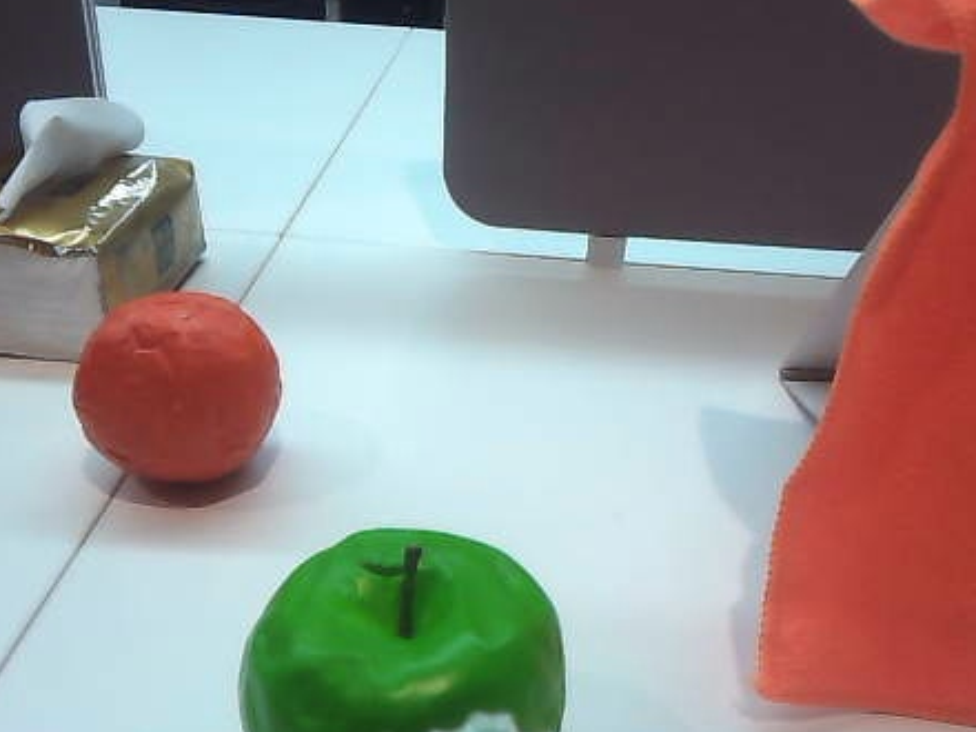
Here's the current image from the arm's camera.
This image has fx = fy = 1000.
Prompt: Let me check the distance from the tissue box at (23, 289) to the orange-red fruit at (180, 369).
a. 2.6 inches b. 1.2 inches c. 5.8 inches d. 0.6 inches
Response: c

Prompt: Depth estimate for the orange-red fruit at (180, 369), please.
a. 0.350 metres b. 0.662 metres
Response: a

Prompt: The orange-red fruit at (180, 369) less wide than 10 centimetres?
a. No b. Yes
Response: b

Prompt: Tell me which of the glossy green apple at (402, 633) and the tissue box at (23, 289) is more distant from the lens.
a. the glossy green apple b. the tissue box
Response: b

